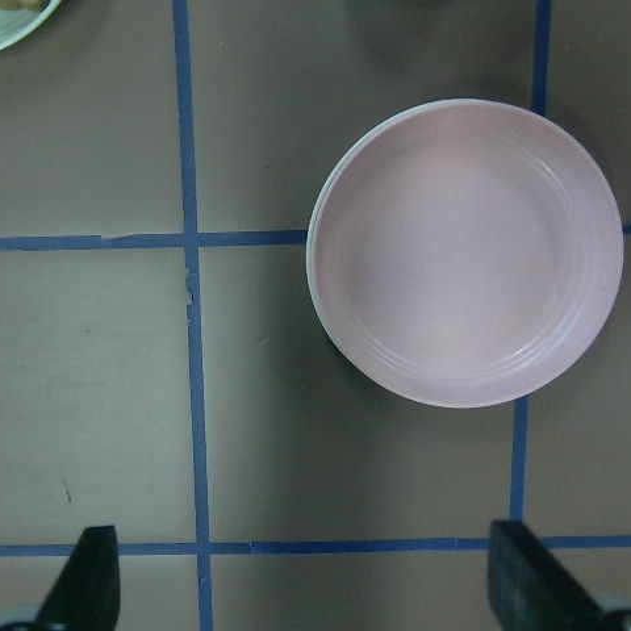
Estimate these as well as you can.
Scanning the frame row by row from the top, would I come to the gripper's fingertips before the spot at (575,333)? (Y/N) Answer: N
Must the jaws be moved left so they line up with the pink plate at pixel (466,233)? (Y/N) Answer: N
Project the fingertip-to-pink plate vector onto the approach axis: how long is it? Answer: ~27.8 centimeters
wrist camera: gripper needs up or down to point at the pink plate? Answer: Up
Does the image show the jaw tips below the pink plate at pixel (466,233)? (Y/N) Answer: Y
